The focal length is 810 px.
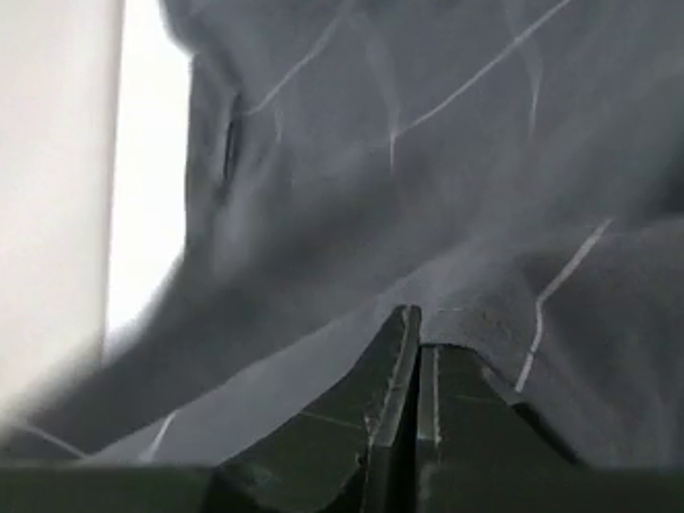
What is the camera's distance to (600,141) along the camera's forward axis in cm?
33.5

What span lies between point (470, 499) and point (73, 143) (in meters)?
0.76

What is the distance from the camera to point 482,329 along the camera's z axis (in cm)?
13.8

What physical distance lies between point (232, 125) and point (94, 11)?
242mm

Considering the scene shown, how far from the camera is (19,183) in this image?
72.9cm

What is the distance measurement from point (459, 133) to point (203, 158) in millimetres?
253

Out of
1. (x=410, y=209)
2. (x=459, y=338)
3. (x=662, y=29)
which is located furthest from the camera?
(x=410, y=209)

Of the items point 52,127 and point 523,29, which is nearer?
point 523,29

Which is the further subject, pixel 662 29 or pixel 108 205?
pixel 108 205

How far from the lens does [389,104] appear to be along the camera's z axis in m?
0.45

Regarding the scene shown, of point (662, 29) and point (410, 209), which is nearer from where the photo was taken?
point (662, 29)

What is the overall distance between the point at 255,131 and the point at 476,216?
0.696 feet

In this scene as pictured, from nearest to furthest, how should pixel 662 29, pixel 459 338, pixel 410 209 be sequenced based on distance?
pixel 459 338 → pixel 662 29 → pixel 410 209

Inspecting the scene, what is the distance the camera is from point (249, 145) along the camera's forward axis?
0.57m

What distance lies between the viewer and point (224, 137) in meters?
0.58

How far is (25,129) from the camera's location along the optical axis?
72.3 cm

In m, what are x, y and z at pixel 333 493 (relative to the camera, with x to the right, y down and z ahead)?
(-0.001, 0.019, 0.067)

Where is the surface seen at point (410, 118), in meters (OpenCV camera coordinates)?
(0.037, -0.074, 0.436)

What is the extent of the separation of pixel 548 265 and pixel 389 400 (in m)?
0.07

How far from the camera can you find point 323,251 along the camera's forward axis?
1.599 ft

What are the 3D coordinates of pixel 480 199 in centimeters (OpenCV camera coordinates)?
(6.9, -2.8, 39.8)

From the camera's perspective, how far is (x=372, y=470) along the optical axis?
0.08 metres

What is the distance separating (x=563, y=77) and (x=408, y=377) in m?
0.28
